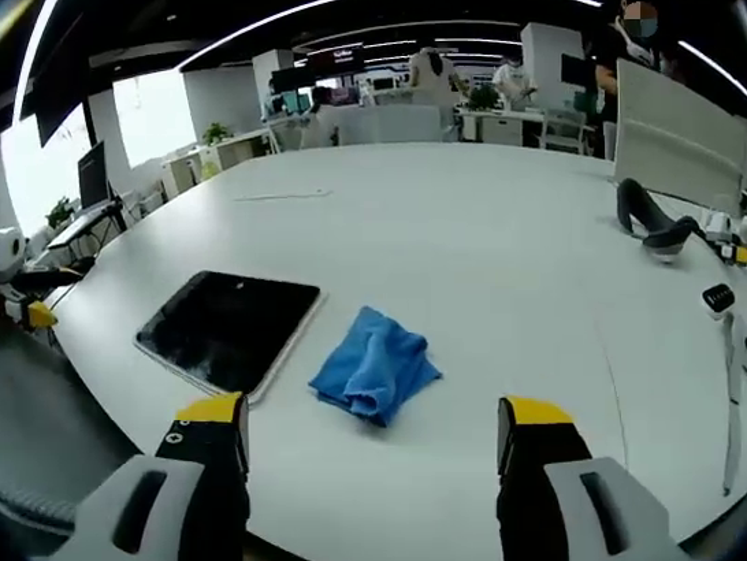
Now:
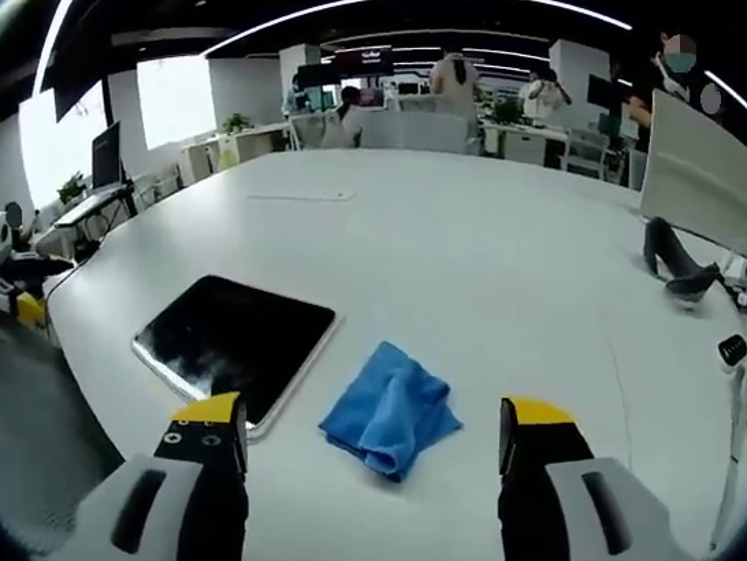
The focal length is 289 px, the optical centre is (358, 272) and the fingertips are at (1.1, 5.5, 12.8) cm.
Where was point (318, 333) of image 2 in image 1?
[304, 308]
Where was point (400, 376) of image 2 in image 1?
[378, 334]
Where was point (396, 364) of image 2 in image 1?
[374, 324]
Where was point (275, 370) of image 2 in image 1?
[266, 343]
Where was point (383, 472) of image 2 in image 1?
[368, 416]
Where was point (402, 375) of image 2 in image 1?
[381, 333]
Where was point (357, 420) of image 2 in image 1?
[344, 376]
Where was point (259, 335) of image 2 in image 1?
[251, 316]
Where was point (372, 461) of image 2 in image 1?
[357, 406]
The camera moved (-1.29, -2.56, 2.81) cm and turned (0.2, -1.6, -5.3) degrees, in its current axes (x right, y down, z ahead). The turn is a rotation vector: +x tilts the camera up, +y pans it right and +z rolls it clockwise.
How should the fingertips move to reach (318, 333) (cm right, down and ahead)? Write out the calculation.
Match in image 1: (304, 308)
Lens distortion: small
With the camera's turn undone = (304, 308) rotated by (-0.2, 1.6, 5.3) degrees = (309, 304)
Shift in y = 304 - 333 = -29 px
Pixels from centre = 304 - 272 = 32 px
Depth = (focal length × move down - pixels from centre × move ahead) / shift = (289 × (-2.56) - 32 × 2.81) / (-29) = (-739.84 - 89.92) / (-29) = -829.76 / (-29) = 28.6 cm
Right of the camera ≈ -4.1 cm
Down from the camera ≈ 6.2 cm
From the fingertips = (right, down, depth) - fingertips = (-4.1, 6.2, 28.6) - (1.1, 5.5, 12.8) = (-5.2, 0.7, 15.8) cm
Between the fingers? no
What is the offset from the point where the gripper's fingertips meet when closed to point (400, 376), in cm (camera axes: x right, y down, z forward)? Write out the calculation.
Match in image 1: (378, 334)
Lens distortion: too large to triangulate
Estimated depth ≈ 19.9 cm
Right of the camera ≈ 3.0 cm
Down from the camera ≈ 7.6 cm
From the fingertips = (right, down, depth) - fingertips = (3.0, 7.6, 19.9) - (1.1, 5.5, 12.8) = (1.9, 2.1, 7.1) cm
Between the fingers? no
